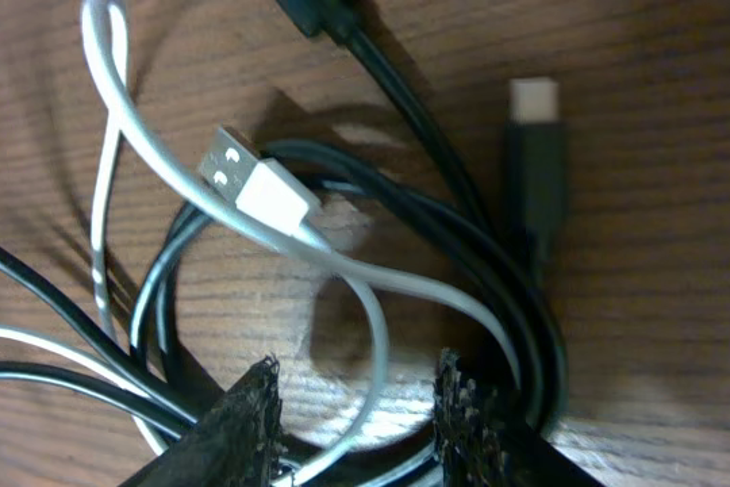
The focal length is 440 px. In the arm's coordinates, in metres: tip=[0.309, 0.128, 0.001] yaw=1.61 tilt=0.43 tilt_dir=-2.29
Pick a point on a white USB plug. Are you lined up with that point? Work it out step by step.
White USB plug: pixel (252, 183)
Going straight down, the gripper lands at: (364, 379)
Error right in the picture ≈ -0.021 m
Error up in the picture ≈ 0.047 m
Picture right, in the arm's axes = (cos(yaw), sin(yaw)) = (cos(1.61), sin(1.61)) = (-0.039, 0.999)
Picture up, in the arm's axes = (-sin(yaw), cos(yaw)) = (-0.999, -0.039)
Move = error right · picture right + error up · picture up = -0.021 · (-0.039, 0.999) + 0.047 · (-0.999, -0.039) = (-0.046, -0.023) m
New position = tip + move = (0.309, 0.128) + (-0.046, -0.023) = (0.263, 0.105) m
Distance to move = √((-0.046)² + (-0.023)²) = 0.051 m
Lined up (within 0.02 m)? 0.051 ≥ 0.02, so no
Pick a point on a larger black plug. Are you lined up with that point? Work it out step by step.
Larger black plug: pixel (536, 135)
Going straight down, the gripper lands at: (364, 379)
Error right in the picture ≈ 0.034 m
Error up in the picture ≈ 0.056 m
Picture right, in the arm's axes = (cos(yaw), sin(yaw)) = (cos(1.61), sin(1.61)) = (-0.039, 0.999)
Picture up, in the arm's axes = (-sin(yaw), cos(yaw)) = (-0.999, -0.039)
Move = error right · picture right + error up · picture up = 0.034 · (-0.039, 0.999) + 0.056 · (-0.999, -0.039) = (-0.057, 0.032) m
New position = tip + move = (0.309, 0.128) + (-0.057, 0.032) = (0.252, 0.160) m
Distance to move = √((-0.057)² + 0.032²) = 0.065 m
Lined up (within 0.02 m)? 0.065 ≥ 0.02, so no
